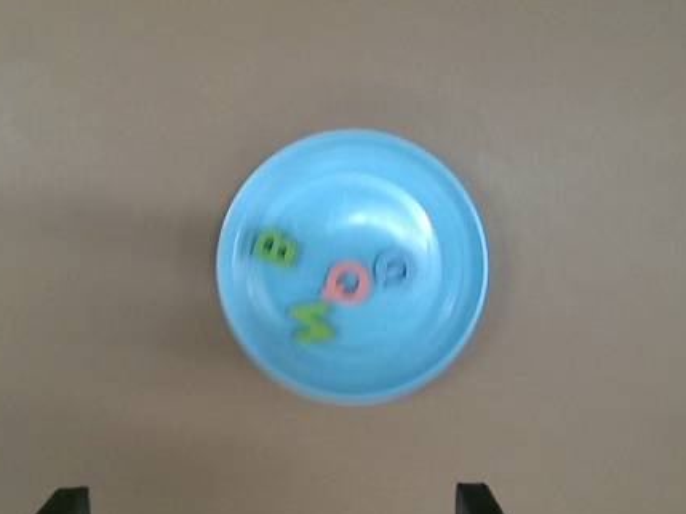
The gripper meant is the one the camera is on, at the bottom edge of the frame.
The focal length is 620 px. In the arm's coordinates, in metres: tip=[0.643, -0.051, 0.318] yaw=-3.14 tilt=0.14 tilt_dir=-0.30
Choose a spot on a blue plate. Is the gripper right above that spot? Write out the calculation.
Blue plate: pixel (354, 252)
Where the gripper would land: (351, 316)
Gap right in the picture ~ 0.003 m
Gap up in the picture ~ 0.050 m
Picture right, in the arm's axes = (cos(yaw), sin(yaw)) = (cos(-3.14), sin(-3.14)) = (-1.000, -0.002)
Picture up, in the arm's axes = (-sin(yaw), cos(yaw)) = (0.002, -1.000)
Move = gap right * picture right + gap up * picture up = 0.003 * (-1.000, -0.002) + 0.050 * (0.002, -1.000) = (-0.003, -0.050) m
Goal = tip + move = (0.643, -0.051) + (-0.003, -0.050) = (0.640, -0.101) m
Length of the move = sqrt((-0.003)**2 + (-0.050)**2) = 0.050 m
Lined up (within 0.02 m)? 0.050 >= 0.02, so no
